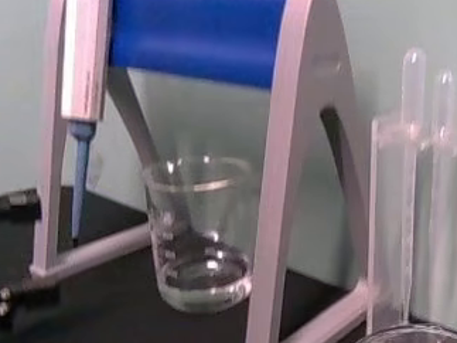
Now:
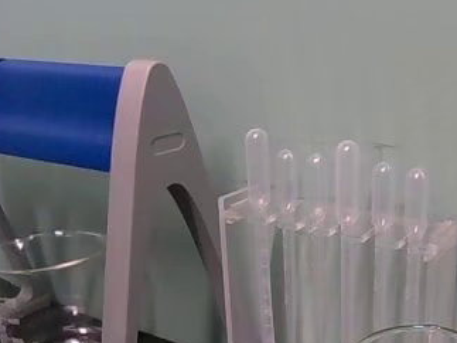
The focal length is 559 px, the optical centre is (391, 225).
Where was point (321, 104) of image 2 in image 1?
out of view
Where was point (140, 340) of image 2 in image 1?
hidden
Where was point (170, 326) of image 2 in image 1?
[299, 256]
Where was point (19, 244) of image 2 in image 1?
[169, 167]
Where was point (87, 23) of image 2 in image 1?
out of view
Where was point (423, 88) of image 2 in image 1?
out of view
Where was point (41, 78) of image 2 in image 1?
out of view
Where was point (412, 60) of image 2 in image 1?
out of view
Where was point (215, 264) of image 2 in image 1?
[356, 192]
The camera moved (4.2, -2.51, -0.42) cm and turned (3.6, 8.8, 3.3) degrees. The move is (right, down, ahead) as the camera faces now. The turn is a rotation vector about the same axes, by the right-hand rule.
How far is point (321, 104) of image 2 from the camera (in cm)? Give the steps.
Same point in image 1: out of view, so can't triangulate
Estimated depth ≈ 39.8 cm
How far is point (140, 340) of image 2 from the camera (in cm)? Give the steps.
Same point in image 1: hidden, so can't triangulate
Estimated depth ≈ 54.9 cm
